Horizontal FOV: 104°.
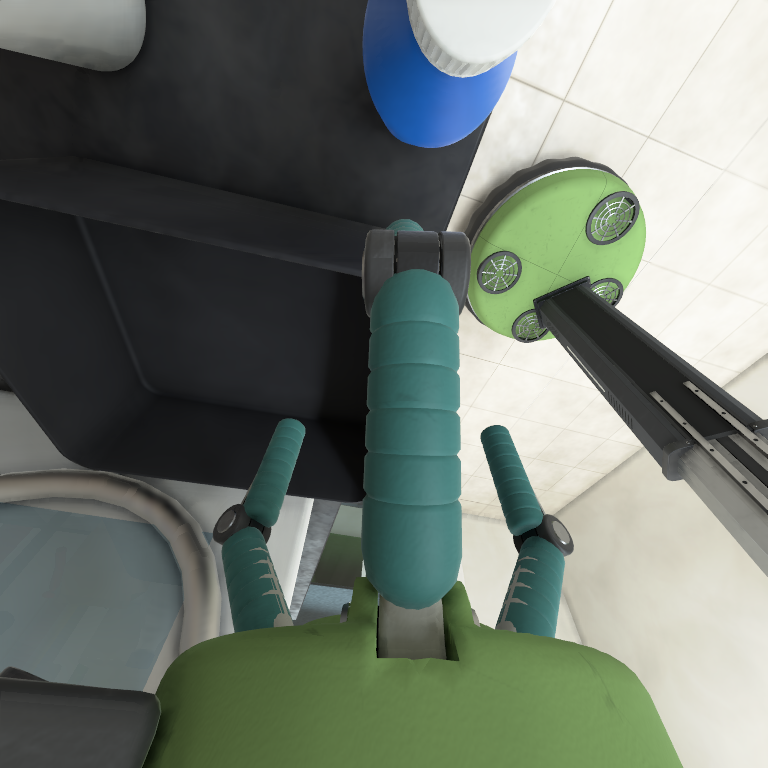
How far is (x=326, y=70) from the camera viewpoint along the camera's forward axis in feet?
0.78

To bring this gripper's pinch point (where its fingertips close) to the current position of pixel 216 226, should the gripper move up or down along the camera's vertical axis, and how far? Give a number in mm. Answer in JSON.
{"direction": "up", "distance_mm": 109}

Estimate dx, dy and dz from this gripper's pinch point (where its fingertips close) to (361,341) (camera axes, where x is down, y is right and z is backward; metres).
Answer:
(-0.055, -0.034, -0.260)

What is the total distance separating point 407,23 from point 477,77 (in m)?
0.03

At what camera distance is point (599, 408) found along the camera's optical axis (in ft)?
5.41

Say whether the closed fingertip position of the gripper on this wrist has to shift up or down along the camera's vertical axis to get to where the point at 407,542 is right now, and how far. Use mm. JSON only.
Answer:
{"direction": "down", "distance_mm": 19}

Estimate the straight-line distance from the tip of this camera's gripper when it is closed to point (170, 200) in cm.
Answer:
24.1

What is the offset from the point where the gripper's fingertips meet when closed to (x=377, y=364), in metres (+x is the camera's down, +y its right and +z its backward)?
(-0.003, -0.006, 0.088)

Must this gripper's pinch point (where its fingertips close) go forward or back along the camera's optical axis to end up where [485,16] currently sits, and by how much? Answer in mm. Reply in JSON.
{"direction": "back", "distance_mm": 65}

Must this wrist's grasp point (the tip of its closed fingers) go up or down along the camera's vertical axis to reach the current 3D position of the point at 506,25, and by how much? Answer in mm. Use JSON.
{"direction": "up", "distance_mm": 79}

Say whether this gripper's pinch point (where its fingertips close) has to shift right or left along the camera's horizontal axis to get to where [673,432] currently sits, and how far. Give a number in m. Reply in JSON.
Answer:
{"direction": "right", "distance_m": 0.521}

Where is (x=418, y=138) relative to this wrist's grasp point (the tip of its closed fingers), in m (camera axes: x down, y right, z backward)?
(-0.117, 0.011, -0.012)

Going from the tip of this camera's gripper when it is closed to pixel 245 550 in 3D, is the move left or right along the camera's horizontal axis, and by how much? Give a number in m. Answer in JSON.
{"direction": "left", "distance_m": 0.050}

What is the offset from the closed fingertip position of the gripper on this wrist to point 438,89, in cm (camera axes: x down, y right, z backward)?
(-10.5, 1.5, 2.4)

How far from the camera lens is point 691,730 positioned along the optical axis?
4.433ft

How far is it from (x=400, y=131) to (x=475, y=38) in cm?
8.8

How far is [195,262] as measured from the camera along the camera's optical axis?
0.33 meters

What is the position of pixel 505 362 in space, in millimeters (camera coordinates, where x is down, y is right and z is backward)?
(-106, 597, -1471)

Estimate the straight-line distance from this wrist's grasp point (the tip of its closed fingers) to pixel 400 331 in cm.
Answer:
9.1

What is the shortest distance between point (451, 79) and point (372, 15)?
51mm
